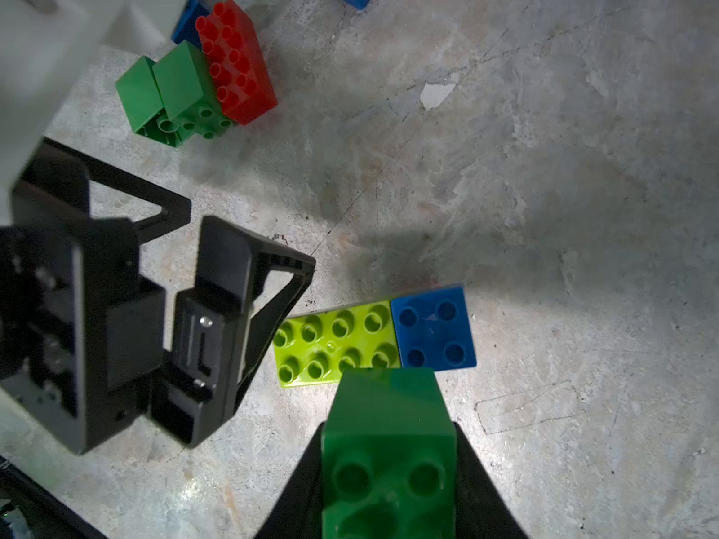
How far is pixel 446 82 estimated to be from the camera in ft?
0.579

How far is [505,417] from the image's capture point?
171 mm

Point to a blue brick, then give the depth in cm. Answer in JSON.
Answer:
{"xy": [432, 329], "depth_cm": 12.8}

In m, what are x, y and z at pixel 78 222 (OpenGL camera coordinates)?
(-0.067, 0.011, -0.078)

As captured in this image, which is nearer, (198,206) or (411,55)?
(411,55)

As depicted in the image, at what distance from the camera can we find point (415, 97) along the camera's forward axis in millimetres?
183

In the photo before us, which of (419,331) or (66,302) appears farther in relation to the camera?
(419,331)

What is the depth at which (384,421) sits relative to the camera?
76 millimetres

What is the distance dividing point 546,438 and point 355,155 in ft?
0.637

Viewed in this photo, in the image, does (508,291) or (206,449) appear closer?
(508,291)

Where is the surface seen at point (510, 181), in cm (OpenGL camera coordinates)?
(8.7, 4.7, -16.6)

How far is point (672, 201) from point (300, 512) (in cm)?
20.4

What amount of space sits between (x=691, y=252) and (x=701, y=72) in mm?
84

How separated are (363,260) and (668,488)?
0.653 ft

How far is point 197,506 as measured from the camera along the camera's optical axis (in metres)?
0.251

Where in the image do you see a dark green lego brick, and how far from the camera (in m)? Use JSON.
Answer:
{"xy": [386, 420], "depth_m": 0.076}

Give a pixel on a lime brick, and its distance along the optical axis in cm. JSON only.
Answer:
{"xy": [335, 343], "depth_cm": 14.7}

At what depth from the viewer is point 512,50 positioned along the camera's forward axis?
164mm

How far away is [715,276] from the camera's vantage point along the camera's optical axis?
0.137 metres

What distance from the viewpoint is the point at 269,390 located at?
22.3cm
